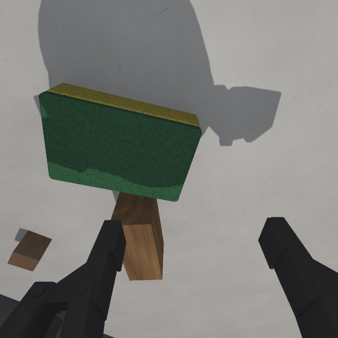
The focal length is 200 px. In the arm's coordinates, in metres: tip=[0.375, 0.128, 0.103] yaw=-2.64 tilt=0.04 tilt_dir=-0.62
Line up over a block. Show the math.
Block: at (140, 236)
Spot straight below the gripper: (185, 155)
Offset right in the image ≈ -0.035 m
Offset up in the image ≈ -0.048 m
Image right, in the arm's axes = (cos(yaw), sin(yaw)) = (cos(-2.64), sin(-2.64)) = (-0.877, -0.481)
Image up, in the arm's axes = (-sin(yaw), cos(yaw)) = (0.481, -0.877)
Move = offset right · image right + offset up · image up = -0.035 · (-0.877, -0.481) + (-0.048) · (0.481, -0.877) = (0.008, 0.059) m
New position = tip + move = (0.375, 0.128) + (0.008, 0.059) = (0.383, 0.187) m
Length of the move = √(0.008² + 0.059²) = 0.060 m
Lined up before the move (within 0.02 m)? 0.060 ≥ 0.02, so no
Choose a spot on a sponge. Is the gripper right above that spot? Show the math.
Sponge: at (117, 142)
Spot straight below the gripper: (185, 155)
Offset right in the image ≈ -0.044 m
Offset up in the image ≈ 0.028 m
Image right, in the arm's axes = (cos(yaw), sin(yaw)) = (cos(-2.64), sin(-2.64)) = (-0.877, -0.481)
Image up, in the arm's axes = (-sin(yaw), cos(yaw)) = (0.481, -0.877)
Move = offset right · image right + offset up · image up = -0.044 · (-0.877, -0.481) + 0.028 · (0.481, -0.877) = (0.052, -0.003) m
New position = tip + move = (0.375, 0.128) + (0.052, -0.003) = (0.427, 0.125) m
Length of the move = √(0.052² + (-0.003)²) = 0.052 m
Lined up (within 0.02 m)? 0.052 ≥ 0.02, so no
